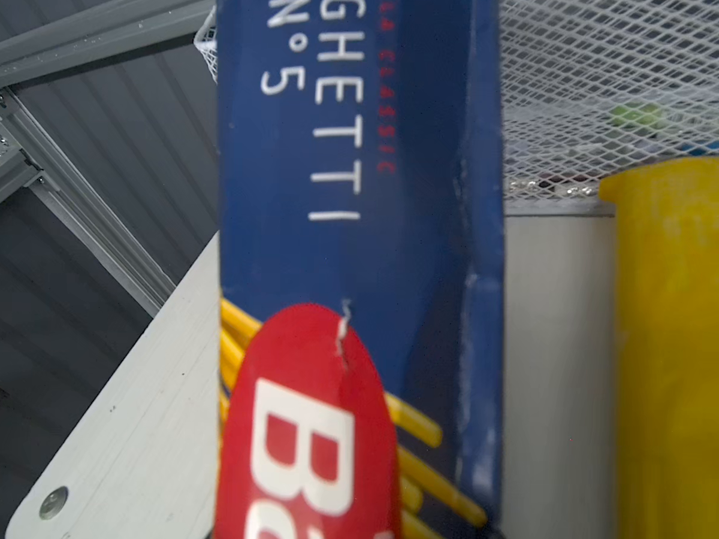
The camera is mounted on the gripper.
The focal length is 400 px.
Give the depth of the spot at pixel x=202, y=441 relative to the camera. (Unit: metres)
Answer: roughly 0.17 metres
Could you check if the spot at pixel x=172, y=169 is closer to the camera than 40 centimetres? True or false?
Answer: false
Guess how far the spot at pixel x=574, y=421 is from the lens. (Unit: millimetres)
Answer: roughly 136 millimetres
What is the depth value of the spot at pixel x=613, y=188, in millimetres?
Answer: roughly 176 millimetres
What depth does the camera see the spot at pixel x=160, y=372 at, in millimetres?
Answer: roughly 207 millimetres
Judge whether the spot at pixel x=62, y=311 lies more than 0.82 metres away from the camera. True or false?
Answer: false
